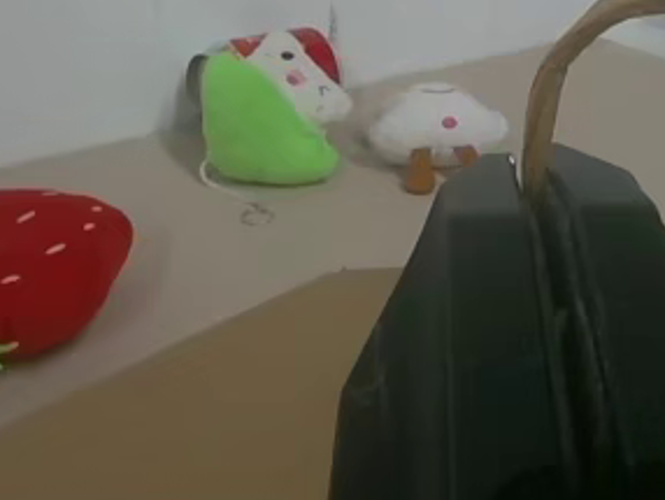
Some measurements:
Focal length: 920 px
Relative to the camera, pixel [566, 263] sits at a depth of 70 millimeters.
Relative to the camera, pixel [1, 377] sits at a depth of 387 millimeters.
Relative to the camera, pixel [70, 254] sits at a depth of 384 millimeters.
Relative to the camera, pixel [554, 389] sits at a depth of 62 millimeters.
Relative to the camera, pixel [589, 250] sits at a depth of 69 millimeters.
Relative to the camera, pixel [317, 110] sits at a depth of 530 millimeters.
